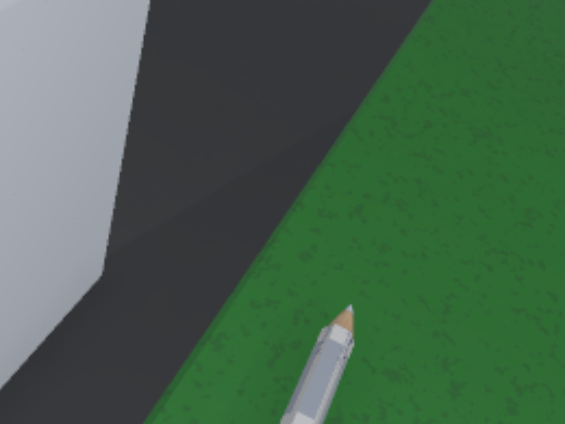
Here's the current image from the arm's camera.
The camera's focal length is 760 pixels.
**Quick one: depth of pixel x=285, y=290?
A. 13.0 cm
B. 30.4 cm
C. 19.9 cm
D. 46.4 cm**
C.

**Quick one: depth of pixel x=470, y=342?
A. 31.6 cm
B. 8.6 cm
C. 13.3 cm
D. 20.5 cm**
D.

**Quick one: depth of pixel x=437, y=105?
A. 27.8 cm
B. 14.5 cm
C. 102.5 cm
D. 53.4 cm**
A.

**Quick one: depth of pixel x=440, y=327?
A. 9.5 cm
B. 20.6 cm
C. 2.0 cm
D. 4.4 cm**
B.

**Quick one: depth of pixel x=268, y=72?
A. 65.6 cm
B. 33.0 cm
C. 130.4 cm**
C.

